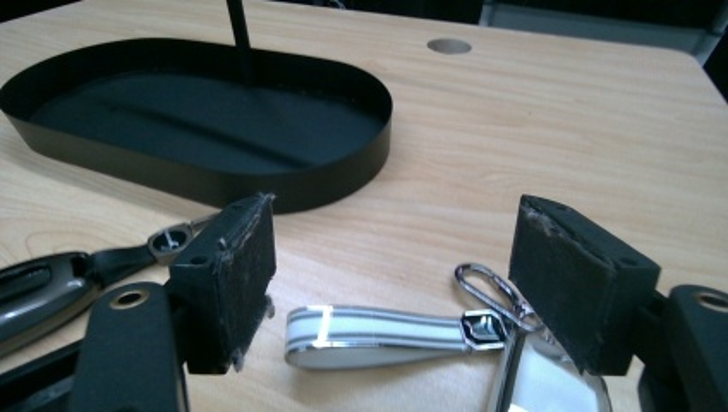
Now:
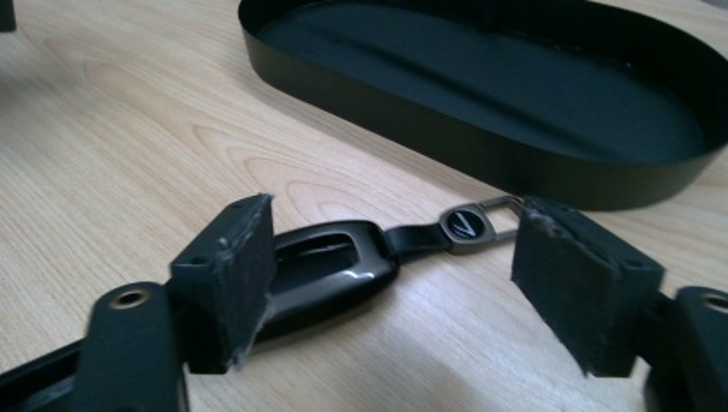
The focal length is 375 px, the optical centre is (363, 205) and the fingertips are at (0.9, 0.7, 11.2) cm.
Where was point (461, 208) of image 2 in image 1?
[171, 229]
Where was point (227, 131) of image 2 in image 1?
out of view
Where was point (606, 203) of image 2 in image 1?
[301, 205]
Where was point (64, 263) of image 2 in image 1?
out of view
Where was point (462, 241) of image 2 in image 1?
[163, 253]
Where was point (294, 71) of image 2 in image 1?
[64, 143]
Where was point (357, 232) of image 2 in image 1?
[61, 261]
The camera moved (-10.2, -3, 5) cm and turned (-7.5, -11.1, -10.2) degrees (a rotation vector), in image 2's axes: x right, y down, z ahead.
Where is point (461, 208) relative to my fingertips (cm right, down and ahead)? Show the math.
In image 1: (171, 229)
Lens distortion: small
Without the rotation = (171, 229) rotated by (7.5, 11.1, 10.2) degrees = (257, 154)
Disparity in x = 257 - 461 = -204 px
Pixels from centre = 257 - 363 = -106 px
Depth = (focal length · move right - pixels from centre · move ahead) / disparity = (375 · (-10.2) - (-106) · 5) / (-204) = (-3825 - (-530)) / (-204) = -3295 / (-204) = 16.2 cm
Right of the camera = (x - centre x) · depth / focal length = (461 - 363) · 16.2 / 375 = 4.2 cm
Down from the camera = (y - centre y) · depth / focal length = (208 - 205) · 16.2 / 375 = 0.1 cm
From the fingertips = (right, down, depth) - fingertips = (4.2, 0.1, 16.2) - (0.9, 0.7, 11.2) = (3.3, -0.6, 5.0) cm
Between the fingers? no
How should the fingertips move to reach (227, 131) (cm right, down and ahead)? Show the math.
In image 1: out of view, so can't triangulate
Estimated depth ≈ 21.0 cm
Right of the camera = (x - centre x) · depth / focal length = (227 - 363) · 21.0 / 375 = -7.6 cm
Down from the camera = (y - centre y) · depth / focal length = (131 - 205) · 21.0 / 375 = -4.1 cm
From the fingertips = (right, down, depth) - fingertips = (-7.6, -4.1, 21.0) - (0.9, 0.7, 11.2) = (-8.5, -4.8, 9.8) cm
Between the fingers? no
